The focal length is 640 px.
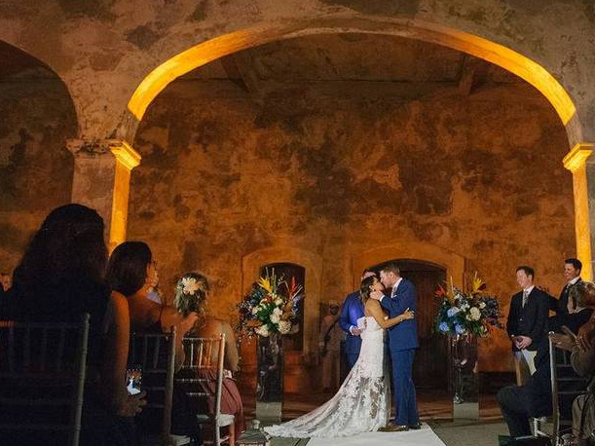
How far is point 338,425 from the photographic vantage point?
638 centimetres

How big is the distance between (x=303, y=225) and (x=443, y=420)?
167 inches

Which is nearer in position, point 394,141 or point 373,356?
point 373,356

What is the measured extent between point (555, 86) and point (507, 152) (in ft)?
13.6

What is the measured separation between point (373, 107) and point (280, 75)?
5.22 ft

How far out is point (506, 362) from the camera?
9.88 m

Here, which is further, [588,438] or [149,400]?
[149,400]

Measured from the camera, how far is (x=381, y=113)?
34.5 ft

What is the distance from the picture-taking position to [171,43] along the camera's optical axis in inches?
252

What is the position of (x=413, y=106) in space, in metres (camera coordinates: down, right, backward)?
(-1.92, 1.92, -10.46)

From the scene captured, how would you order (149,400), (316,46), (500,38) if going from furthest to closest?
1. (316,46)
2. (500,38)
3. (149,400)

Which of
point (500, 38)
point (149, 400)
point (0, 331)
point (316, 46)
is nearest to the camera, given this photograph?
point (0, 331)

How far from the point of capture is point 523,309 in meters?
6.54

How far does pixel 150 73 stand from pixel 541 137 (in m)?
6.63

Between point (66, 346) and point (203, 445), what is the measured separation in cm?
131

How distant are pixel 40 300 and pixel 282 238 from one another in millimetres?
8157

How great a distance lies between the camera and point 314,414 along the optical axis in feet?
21.2

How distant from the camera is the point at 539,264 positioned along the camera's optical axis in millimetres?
9869

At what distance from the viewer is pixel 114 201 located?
6290mm

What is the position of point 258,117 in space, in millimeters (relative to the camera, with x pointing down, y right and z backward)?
(-1744, -628, -10715)

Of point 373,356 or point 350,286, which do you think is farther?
point 350,286

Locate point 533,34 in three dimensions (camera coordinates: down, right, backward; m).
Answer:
(-1.86, 2.32, -6.13)

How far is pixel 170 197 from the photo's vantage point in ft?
35.0
